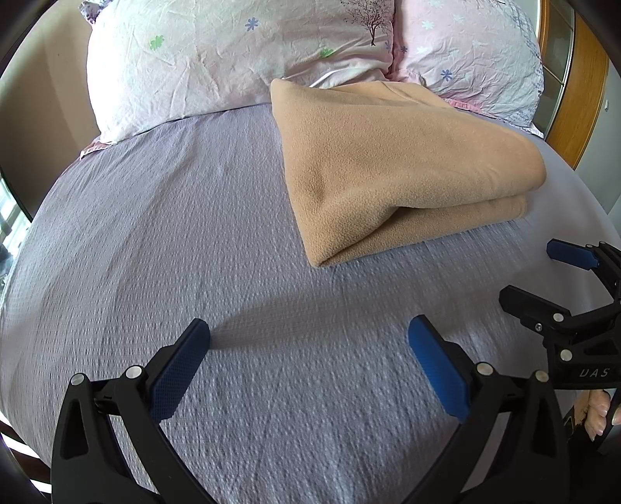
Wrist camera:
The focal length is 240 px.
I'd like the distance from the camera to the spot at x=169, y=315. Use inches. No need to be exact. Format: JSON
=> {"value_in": 5}
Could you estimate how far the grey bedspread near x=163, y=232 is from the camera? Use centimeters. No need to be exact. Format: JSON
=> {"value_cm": 16}
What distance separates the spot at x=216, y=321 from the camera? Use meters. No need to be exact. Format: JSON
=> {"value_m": 0.12}
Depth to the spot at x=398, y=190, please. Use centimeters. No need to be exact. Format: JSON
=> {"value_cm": 12}
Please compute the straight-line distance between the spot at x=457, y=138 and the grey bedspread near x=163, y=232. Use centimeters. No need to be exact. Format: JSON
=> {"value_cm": 23}
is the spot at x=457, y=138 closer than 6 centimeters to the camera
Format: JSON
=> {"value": false}
